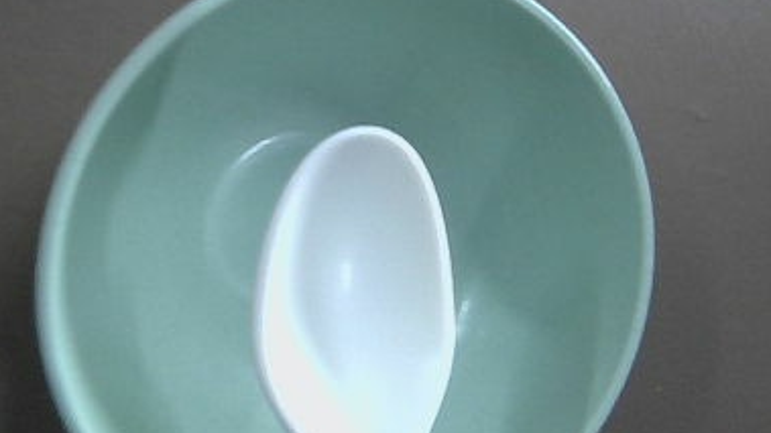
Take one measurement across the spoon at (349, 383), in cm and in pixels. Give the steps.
True size ~ 2.9 cm
Endpoints: (263, 383), (446, 383)
Size in pixels = 446 - 263 = 183 px
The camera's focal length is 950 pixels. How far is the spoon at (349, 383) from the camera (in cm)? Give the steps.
Distance = focal length * true size / size in pixels = 950 * 2.9 / 183 = 15.1 cm
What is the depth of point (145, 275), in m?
0.230
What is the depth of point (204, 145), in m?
0.234
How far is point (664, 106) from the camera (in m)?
0.282
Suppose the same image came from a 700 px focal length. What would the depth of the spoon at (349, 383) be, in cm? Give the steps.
Distance = focal length * true size / size in pixels = 700 * 2.9 / 183 = 11.1 cm
